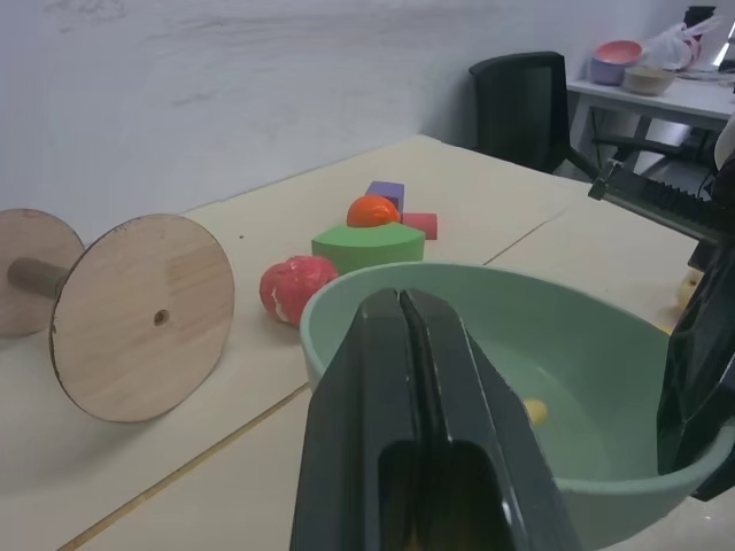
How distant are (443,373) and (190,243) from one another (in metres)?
0.292

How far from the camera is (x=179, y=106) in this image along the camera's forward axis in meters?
0.579

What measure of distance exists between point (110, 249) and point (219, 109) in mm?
414

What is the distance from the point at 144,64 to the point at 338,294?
0.484 meters

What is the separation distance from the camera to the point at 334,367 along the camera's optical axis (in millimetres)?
71

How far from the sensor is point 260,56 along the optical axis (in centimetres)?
61.9

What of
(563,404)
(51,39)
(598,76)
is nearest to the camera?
(563,404)

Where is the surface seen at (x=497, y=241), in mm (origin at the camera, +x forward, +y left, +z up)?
(569, -164, 45)

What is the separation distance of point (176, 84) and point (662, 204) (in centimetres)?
56.9

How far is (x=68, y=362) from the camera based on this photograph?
0.253 metres

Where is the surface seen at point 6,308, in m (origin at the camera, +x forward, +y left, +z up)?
(0.371, 0.300, -0.026)

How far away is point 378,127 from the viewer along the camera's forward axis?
0.822 m

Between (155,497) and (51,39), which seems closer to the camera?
(155,497)

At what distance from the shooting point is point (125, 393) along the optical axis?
295 mm

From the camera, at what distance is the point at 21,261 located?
14.42 inches

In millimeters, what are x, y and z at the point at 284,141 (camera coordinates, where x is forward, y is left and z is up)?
(707, 130, 212)

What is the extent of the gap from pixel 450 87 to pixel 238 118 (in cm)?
45.6

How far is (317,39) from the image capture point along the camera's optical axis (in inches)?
26.22

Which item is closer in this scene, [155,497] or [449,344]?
[449,344]

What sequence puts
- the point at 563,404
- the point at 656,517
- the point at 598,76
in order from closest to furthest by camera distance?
the point at 656,517 → the point at 563,404 → the point at 598,76

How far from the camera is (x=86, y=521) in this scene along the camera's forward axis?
263 mm

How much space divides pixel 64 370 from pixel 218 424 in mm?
110

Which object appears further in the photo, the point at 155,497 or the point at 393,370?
the point at 155,497
